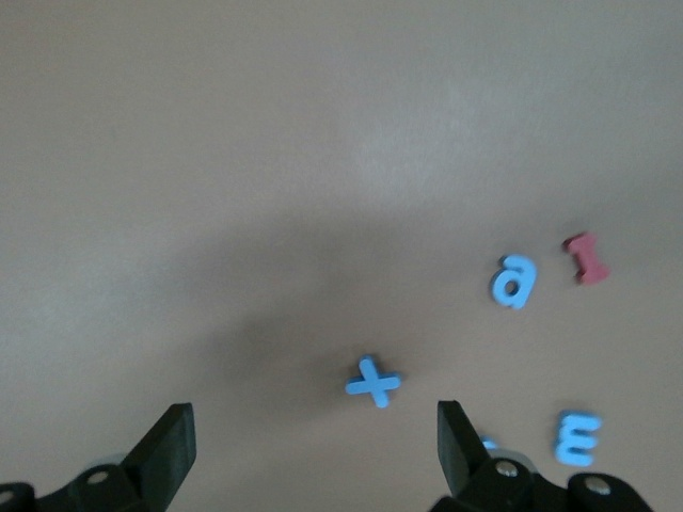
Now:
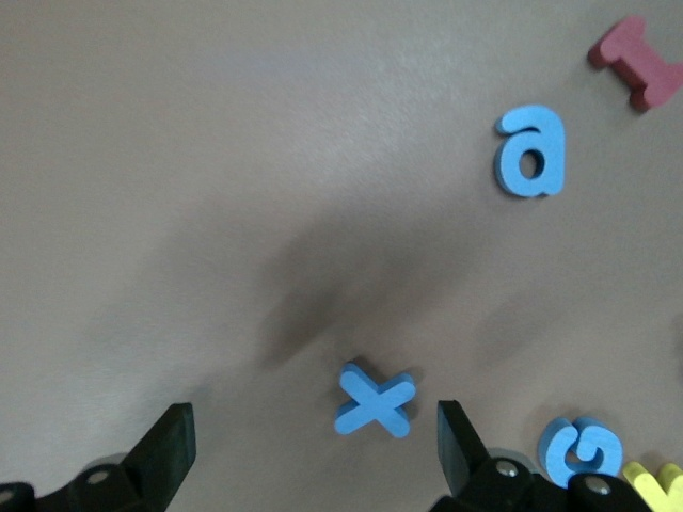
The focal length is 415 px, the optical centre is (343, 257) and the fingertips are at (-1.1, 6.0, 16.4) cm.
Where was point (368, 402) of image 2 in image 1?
[370, 381]
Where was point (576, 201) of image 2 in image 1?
[528, 315]
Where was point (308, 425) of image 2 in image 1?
[328, 382]
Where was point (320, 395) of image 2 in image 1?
[343, 367]
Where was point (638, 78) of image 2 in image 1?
[583, 266]
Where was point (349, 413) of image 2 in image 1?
[357, 383]
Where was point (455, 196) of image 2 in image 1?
[463, 288]
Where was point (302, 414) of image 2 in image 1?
[329, 373]
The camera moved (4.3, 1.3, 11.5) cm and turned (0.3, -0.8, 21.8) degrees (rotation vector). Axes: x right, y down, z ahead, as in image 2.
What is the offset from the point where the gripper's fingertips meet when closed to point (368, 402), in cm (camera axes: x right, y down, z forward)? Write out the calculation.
In image 1: (370, 381)
Lens distortion: small
Corrected for the turn = (370, 381) rotated by (-0.3, 0.8, -21.8) degrees = (420, 363)
Parallax in x = 420 − 368 = 52 px
Pixels from centre = 420 − 343 = 77 px
Depth = (focal length × move right − pixels from centre × move ahead) / parallax = (415 × 4.3 − 77 × 11.5) / 52 = (1784.5 − 885.5) / 52 = 899 / 52 = 17.3 cm
Right of the camera = (x − centre x) × depth / focal length = (368 − 343) × 17.3 / 415 = 1.0 cm
Down from the camera = (y − centre y) × depth / focal length = (402 − 257) × 17.3 / 415 = 6.0 cm
Offset = (right, down, depth) − fingertips = (1.0, 6.0, 17.3) − (-1.1, 6.0, 16.4) = (2.1, 0.0, 0.9) cm
Between the fingers? maybe
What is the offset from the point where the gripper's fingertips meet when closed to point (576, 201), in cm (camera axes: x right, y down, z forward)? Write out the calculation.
In image 1: (528, 315)
Lens distortion: small
Corrected for the turn = (528, 315) rotated by (-0.3, 0.8, -21.8) degrees = (544, 243)
Parallax in y = 243 − 201 = 42 px
Pixels from centre = 243 − 257 = -14 px
Depth = (focal length × move down − pixels from centre × move ahead) / parallax = (415 × 1.3 − (-14) × 11.5) / 42 = (539.5 − (-161)) / 42 = 700.5 / 42 = 16.7 cm
Right of the camera = (x − centre x) × depth / focal length = (576 − 343) × 16.7 / 415 = 9.4 cm
Down from the camera = (y − centre y) × depth / focal length = (201 − 257) × 16.7 / 415 = -2.3 cm
Offset = (right, down, depth) − fingertips = (9.4, -2.3, 16.7) − (-1.1, 6.0, 16.4) = (10.5, -8.3, 0.3) cm
Between the fingers? no
